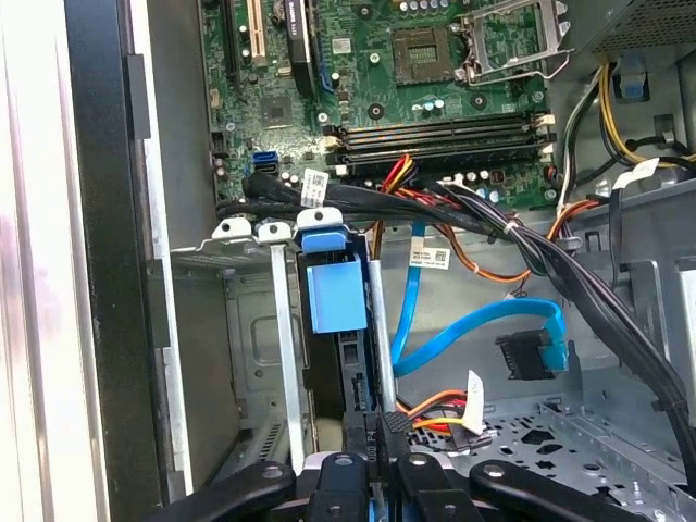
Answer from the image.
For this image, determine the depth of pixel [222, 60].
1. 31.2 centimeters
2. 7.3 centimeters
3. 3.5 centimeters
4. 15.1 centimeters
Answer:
1
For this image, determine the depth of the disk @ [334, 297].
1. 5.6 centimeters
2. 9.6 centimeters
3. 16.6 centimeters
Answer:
3
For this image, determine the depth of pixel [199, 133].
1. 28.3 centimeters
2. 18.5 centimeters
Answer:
1
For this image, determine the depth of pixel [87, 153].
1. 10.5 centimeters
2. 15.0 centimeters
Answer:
2
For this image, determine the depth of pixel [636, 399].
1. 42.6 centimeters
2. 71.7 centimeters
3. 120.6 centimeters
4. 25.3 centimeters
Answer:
4
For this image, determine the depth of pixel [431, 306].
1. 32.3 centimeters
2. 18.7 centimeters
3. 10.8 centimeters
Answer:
1
